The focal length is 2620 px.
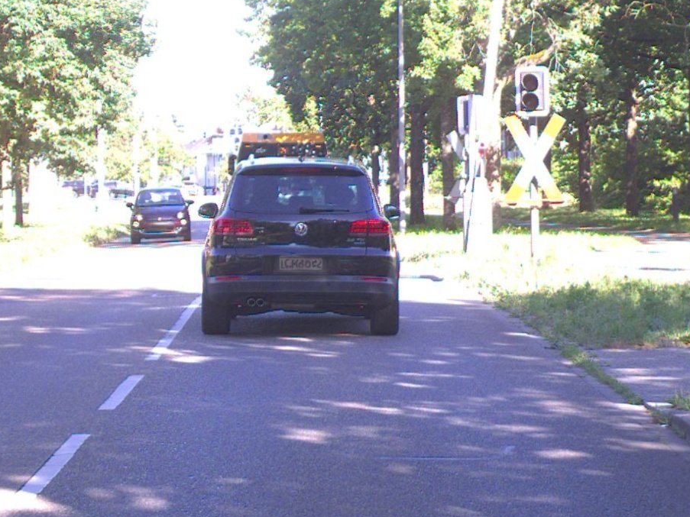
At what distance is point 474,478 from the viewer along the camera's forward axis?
1330cm

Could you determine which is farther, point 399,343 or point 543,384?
point 399,343

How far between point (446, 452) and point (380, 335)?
9698mm

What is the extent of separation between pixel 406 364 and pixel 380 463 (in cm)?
703

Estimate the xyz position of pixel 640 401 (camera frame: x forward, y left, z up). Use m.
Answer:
(17.62, -1.99, -0.96)

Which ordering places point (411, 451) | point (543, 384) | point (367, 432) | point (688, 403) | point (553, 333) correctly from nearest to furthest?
point (411, 451)
point (367, 432)
point (688, 403)
point (543, 384)
point (553, 333)

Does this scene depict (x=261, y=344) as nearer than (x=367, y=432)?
No

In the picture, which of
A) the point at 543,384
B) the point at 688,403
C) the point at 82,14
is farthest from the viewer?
the point at 82,14

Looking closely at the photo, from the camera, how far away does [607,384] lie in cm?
1910

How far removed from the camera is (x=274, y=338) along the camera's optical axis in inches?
936

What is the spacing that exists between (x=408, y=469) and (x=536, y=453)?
1153 mm

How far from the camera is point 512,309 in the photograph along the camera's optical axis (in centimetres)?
2818

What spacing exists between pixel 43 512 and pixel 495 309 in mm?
16622

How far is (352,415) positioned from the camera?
16595mm

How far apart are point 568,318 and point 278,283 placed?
10.8 ft

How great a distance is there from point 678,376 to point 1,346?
6.91 m

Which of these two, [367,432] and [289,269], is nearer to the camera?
[367,432]

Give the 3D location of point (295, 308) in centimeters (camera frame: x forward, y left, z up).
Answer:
(2350, 45, -45)

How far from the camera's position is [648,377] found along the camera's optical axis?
1944 cm

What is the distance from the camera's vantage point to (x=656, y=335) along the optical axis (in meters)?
22.5

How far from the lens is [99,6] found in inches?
2146

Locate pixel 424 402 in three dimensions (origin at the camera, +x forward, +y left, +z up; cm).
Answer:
(1750, -53, -96)

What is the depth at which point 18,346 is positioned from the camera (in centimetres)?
2347
